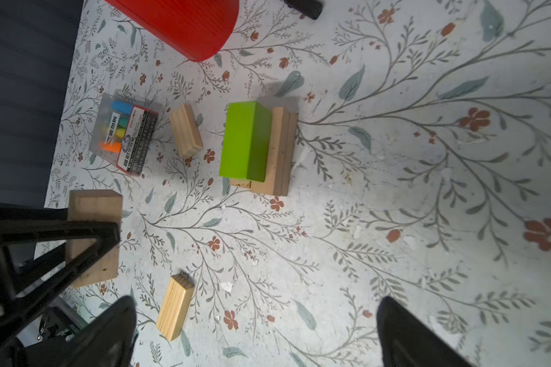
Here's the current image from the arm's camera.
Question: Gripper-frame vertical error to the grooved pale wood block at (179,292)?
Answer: down: 15.1 cm

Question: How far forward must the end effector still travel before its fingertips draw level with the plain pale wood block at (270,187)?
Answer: ~12.3 cm

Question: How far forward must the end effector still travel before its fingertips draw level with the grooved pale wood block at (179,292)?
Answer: ~12.6 cm

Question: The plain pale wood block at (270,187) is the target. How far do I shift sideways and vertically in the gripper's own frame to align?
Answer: right: 1.4 cm, then down: 2.1 cm

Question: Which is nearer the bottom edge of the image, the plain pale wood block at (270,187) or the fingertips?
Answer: the fingertips

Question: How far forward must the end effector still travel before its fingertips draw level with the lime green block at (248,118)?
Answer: ~13.4 cm

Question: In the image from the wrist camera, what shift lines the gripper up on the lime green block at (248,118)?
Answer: left: 0.4 cm, then up: 3.4 cm

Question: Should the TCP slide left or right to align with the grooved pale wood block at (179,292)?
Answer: left

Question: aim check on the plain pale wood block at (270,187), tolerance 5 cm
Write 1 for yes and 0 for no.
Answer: 1

